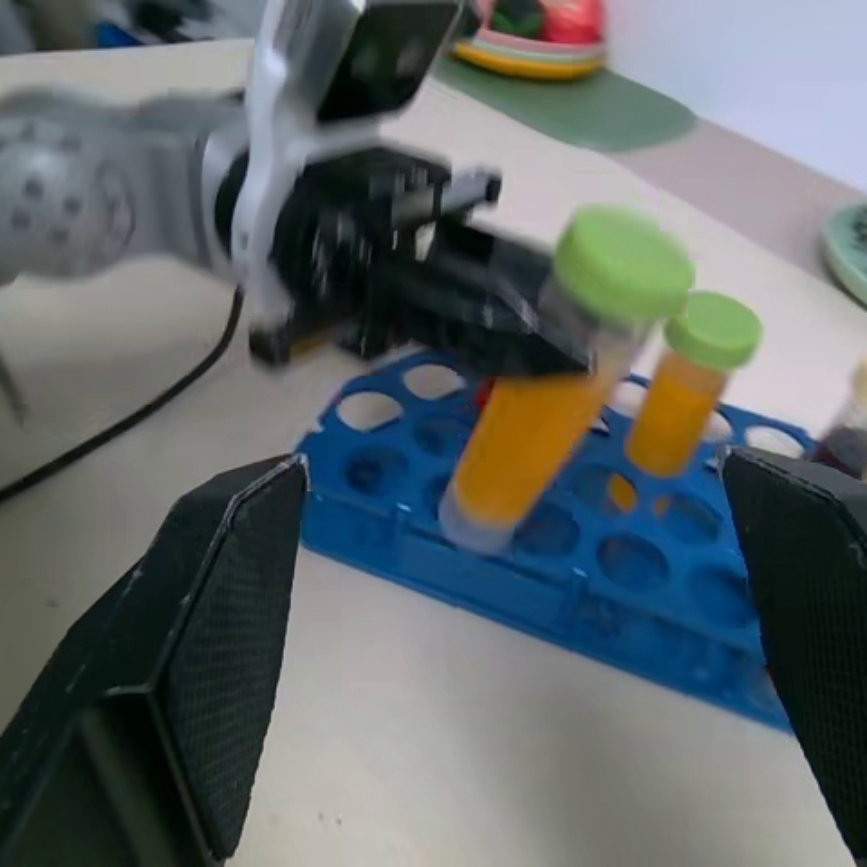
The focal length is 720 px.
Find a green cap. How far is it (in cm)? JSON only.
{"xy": [627, 271], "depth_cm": 17.8}
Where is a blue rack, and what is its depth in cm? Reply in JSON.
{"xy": [640, 591], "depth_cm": 26.1}
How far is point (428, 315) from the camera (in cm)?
20.5
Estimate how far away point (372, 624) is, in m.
0.282
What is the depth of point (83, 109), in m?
0.231
